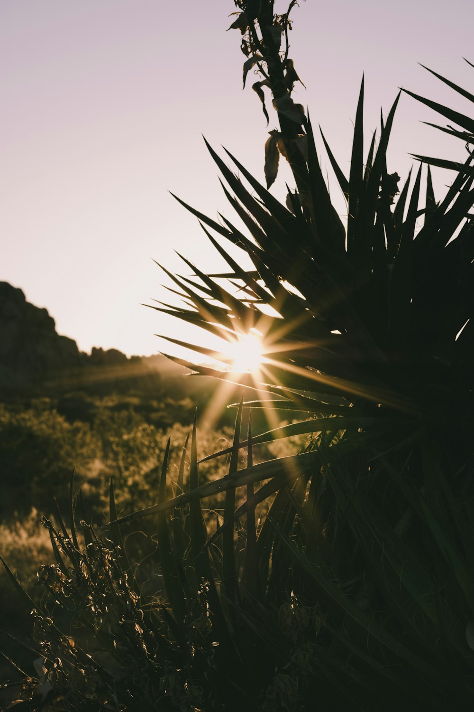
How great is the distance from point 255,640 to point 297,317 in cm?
145

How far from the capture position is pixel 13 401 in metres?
37.7

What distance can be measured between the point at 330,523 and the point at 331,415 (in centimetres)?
56

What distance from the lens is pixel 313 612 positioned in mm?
2072

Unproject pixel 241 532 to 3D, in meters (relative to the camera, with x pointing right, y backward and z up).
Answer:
(0.02, -2.82, -0.94)

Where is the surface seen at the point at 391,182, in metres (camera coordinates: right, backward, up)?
(0.75, -2.56, 0.84)

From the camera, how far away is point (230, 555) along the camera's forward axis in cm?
248

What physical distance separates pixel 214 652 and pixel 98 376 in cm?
5478

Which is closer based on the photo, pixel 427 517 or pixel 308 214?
pixel 427 517

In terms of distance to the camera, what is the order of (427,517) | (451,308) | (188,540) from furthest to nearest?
(188,540) > (451,308) > (427,517)

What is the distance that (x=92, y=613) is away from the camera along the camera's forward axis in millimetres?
2387

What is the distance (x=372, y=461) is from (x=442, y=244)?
1037mm

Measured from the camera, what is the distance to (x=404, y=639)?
79.5 inches

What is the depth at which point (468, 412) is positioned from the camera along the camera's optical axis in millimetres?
2275

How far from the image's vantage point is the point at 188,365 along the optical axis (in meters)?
2.56

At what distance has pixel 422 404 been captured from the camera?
91.5 inches

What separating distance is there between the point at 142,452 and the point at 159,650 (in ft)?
47.4

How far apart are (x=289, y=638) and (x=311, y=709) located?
0.94ft

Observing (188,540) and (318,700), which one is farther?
(188,540)

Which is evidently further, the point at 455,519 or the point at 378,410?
the point at 378,410

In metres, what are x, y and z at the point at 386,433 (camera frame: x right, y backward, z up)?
(0.67, -2.38, -0.35)

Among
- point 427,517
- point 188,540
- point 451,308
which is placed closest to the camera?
point 427,517

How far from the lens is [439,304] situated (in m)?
2.42
